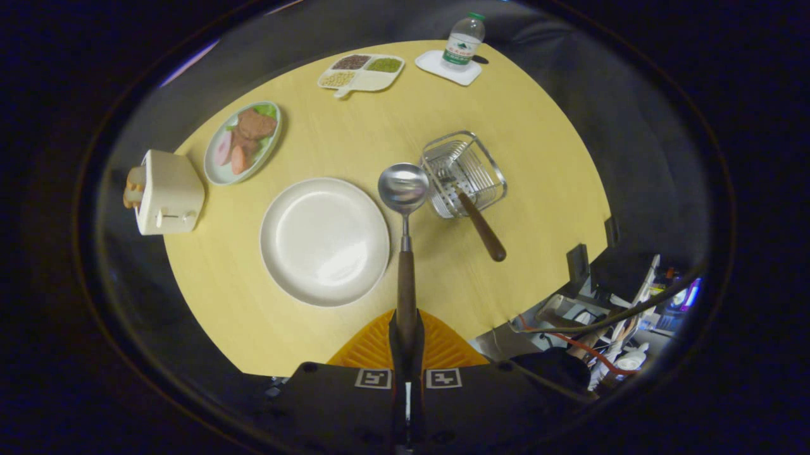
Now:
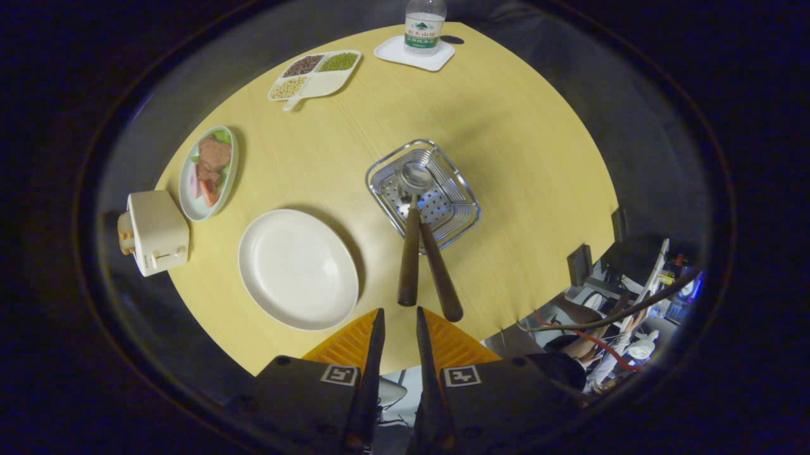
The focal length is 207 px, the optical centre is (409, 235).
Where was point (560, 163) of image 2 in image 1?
[561, 172]
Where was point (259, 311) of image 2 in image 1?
[266, 286]
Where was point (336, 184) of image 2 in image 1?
[375, 166]
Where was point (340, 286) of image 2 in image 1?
[369, 257]
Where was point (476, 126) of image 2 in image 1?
[496, 134]
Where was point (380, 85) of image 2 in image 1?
[419, 91]
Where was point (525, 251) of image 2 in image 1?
[531, 242]
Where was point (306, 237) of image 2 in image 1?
[340, 209]
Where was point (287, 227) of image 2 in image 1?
[322, 198]
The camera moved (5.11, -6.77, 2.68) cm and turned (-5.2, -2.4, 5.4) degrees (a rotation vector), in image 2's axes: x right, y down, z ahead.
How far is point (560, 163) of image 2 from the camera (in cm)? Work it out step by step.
Same point in image 1: (561, 172)
Lens distortion: too large to triangulate
Depth ≈ 28.9 cm
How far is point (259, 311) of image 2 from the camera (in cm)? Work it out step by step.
Same point in image 1: (266, 286)
Lens distortion: too large to triangulate
Depth ≈ 30.2 cm
